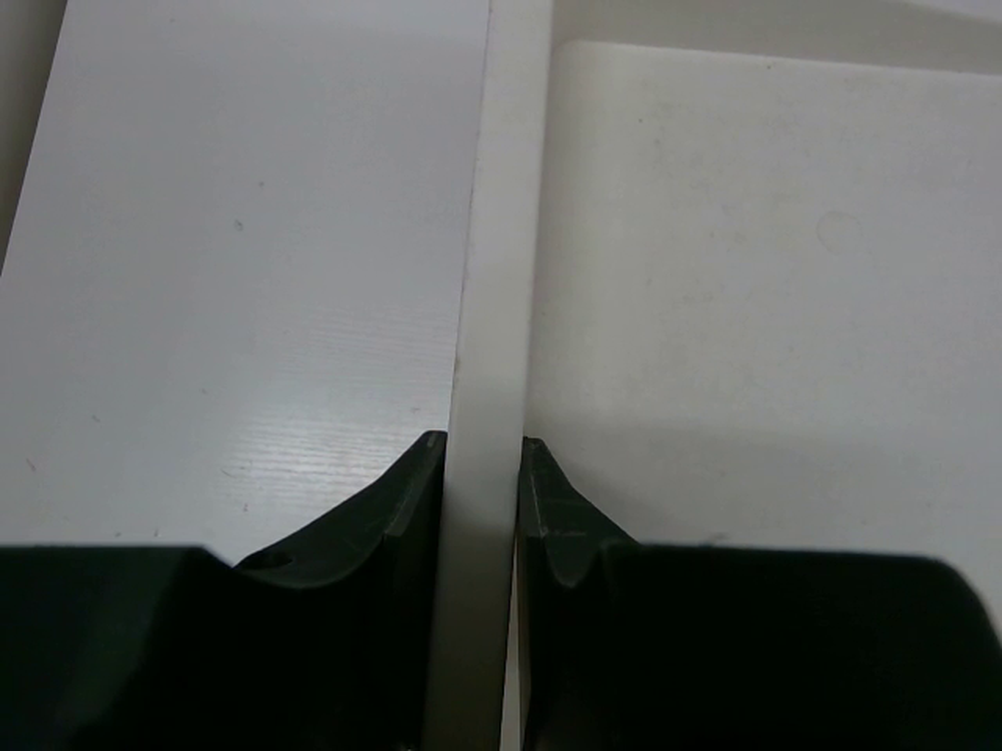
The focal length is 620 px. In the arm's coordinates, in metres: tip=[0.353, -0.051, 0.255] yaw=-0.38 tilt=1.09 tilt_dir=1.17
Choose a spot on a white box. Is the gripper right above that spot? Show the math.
White box: at (501, 235)
Going straight down, the gripper lands at: (476, 450)
Gap right in the image ≈ 0.004 m
Gap up in the image ≈ 0.044 m
Image right, in the arm's axes = (cos(yaw), sin(yaw)) = (cos(-0.38), sin(-0.38)) = (0.929, -0.371)
Image up, in the arm's axes = (-sin(yaw), cos(yaw)) = (0.371, 0.929)
Move = gap right × image right + gap up × image up = 0.004 × (0.929, -0.371) + 0.044 × (0.371, 0.929) = (0.020, 0.039) m
Goal = tip + move = (0.353, -0.051) + (0.020, 0.039) = (0.373, -0.012) m
Length of the move = √(0.020² + 0.039²) = 0.044 m
Lined up (within 0.02 m)? 0.044 ≥ 0.02, so no
